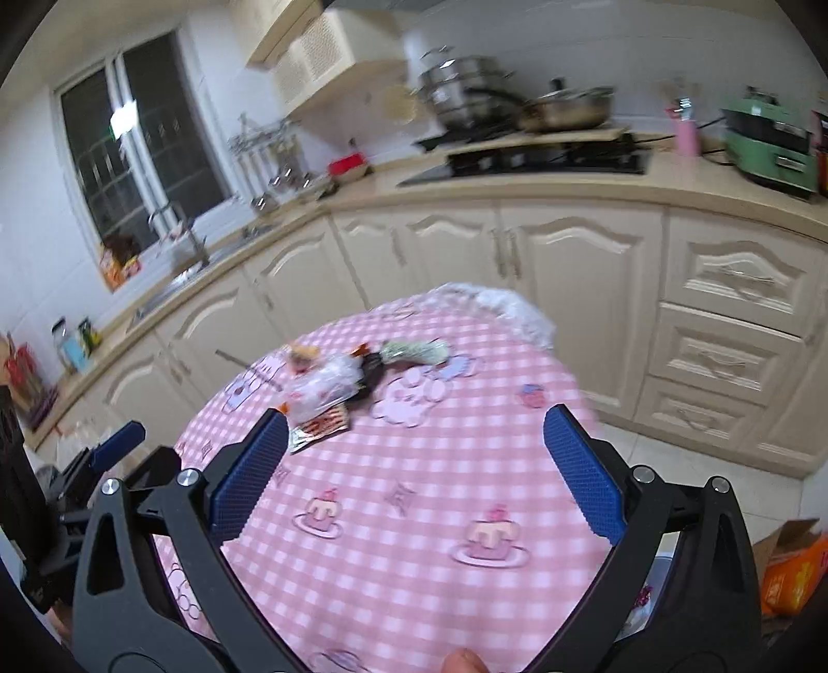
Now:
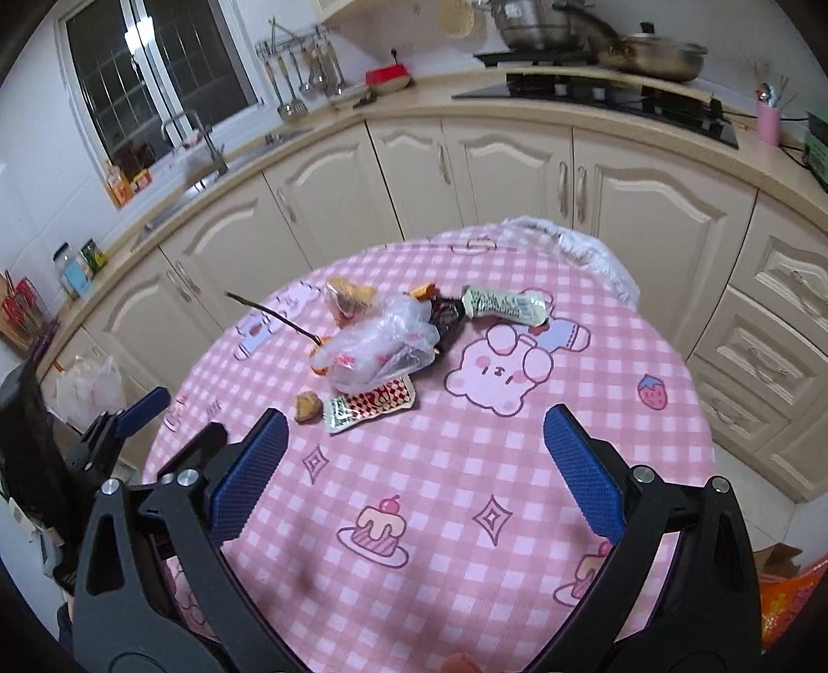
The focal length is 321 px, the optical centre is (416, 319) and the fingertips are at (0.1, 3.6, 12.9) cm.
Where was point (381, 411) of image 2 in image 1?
[325, 433]
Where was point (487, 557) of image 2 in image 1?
[397, 525]
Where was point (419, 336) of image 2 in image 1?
[347, 377]
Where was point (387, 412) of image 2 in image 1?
[329, 434]
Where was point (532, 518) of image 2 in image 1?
[430, 495]
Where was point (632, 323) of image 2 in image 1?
[518, 348]
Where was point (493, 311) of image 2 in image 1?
[402, 357]
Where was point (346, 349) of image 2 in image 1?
[297, 389]
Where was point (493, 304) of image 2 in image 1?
[402, 352]
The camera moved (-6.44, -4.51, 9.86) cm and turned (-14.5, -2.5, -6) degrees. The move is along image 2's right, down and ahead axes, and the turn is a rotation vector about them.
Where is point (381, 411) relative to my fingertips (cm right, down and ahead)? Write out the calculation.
In image 1: (325, 433)
Lens distortion: too large to triangulate
Estimated depth ≈ 25.1 cm
Right of the camera ≈ -2.8 cm
Down from the camera ≈ 7.4 cm
Offset = (right, down, depth) - fingertips = (-2.8, 7.4, 25.1) - (0.1, 3.6, 12.9) = (-2.9, 3.8, 12.2) cm
Would the fingertips close on that exact spot? no
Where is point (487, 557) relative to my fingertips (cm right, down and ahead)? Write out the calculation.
In image 1: (397, 525)
Lens distortion: too large to triangulate
Estimated depth ≈ 15.7 cm
Right of the camera ≈ 4.5 cm
Down from the camera ≈ 15.0 cm
Offset = (right, down, depth) - fingertips = (4.5, 15.0, 15.7) - (0.1, 3.6, 12.9) = (4.4, 11.4, 2.8) cm
Would the fingertips close on that exact spot? no
